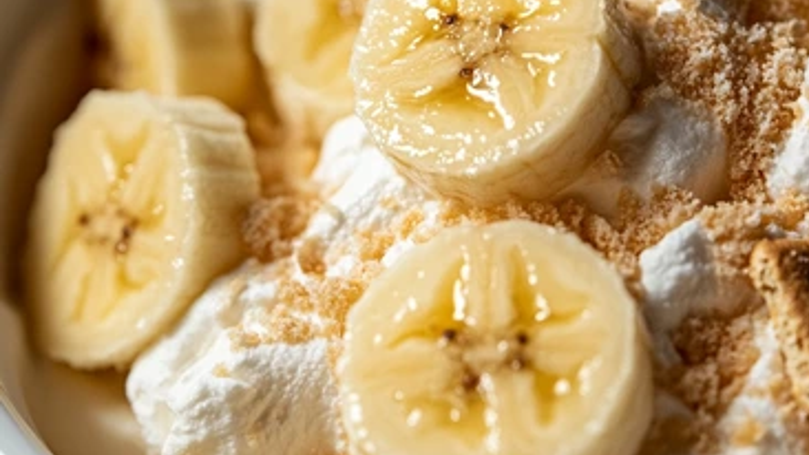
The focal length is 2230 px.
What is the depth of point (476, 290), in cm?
22.4
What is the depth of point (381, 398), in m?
0.221
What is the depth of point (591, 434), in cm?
21.5
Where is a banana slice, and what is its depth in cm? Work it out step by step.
Pixel: (496, 372)
Opposite edges: (343, 407), (646, 341)
Span in pixels = sqrt((646 - 343)^2 + (407 - 341)^2) = 310 px
Real span ≈ 3.1 cm
Depth = focal length * real span / span in pixels = 2230 * 3.1 / 310 = 22.3 cm
